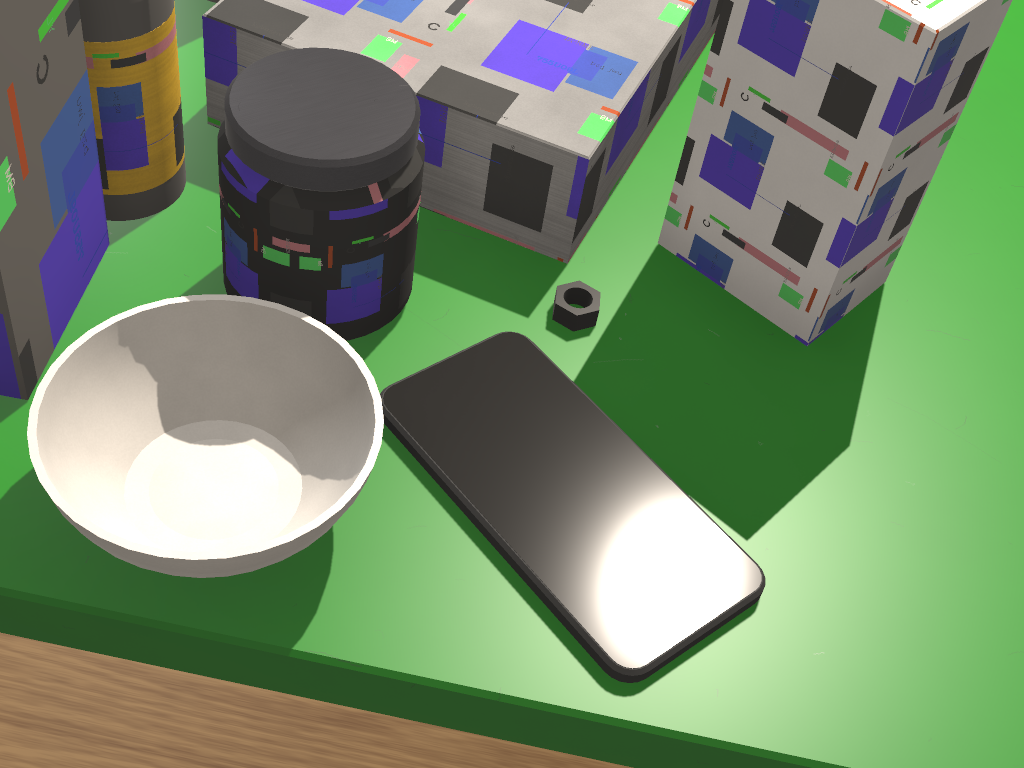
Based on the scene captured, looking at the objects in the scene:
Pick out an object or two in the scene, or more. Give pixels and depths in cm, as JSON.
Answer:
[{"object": "bowl", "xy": [206, 433], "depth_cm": 51.8}, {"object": "nut", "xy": [580, 298], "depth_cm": 59.5}]

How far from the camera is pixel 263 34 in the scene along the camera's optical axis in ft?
1.968

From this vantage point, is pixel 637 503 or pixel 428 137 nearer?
pixel 637 503

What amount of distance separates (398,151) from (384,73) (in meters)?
0.045

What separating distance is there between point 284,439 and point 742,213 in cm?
22.0

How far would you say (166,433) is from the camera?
20.27 inches

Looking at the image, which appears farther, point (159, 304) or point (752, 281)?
point (752, 281)

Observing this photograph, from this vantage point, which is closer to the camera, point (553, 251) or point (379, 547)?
point (379, 547)

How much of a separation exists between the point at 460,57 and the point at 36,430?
0.853 feet

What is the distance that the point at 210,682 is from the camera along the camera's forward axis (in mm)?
1151

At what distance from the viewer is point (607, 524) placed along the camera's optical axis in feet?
1.666

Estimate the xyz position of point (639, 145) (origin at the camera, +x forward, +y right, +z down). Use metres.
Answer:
(0.671, 0.063, -0.119)

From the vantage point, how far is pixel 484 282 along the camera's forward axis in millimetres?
600

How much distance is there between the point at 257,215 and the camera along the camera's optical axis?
512mm

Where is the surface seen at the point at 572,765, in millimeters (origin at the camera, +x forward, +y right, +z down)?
(1141, 51, 322)

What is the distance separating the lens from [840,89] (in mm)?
518

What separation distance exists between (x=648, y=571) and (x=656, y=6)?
29.9 cm

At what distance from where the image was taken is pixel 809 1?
0.509 m
